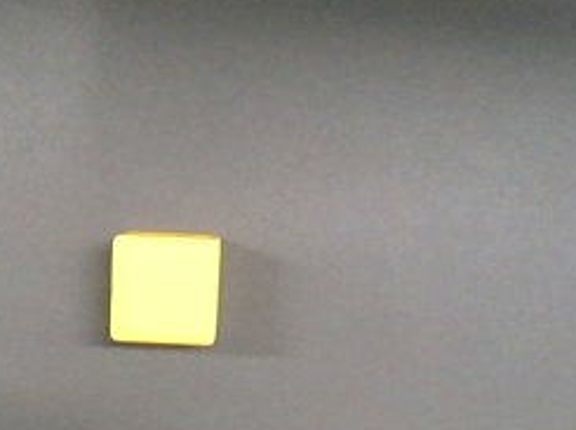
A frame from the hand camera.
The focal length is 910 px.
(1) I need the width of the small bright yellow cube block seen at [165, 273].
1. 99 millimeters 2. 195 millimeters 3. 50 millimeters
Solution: 3
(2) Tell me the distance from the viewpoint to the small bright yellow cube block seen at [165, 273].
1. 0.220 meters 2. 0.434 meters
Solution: 2
